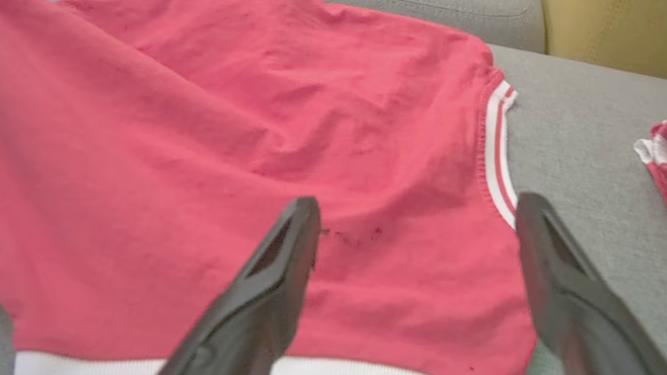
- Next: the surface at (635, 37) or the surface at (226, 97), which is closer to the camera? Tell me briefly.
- The surface at (226, 97), I think.
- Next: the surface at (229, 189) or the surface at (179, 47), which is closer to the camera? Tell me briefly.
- The surface at (229, 189), I think.
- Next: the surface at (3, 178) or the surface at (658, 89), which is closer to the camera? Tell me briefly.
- The surface at (3, 178), I think.
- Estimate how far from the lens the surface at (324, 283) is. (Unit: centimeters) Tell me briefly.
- Looks like 19.4 cm.
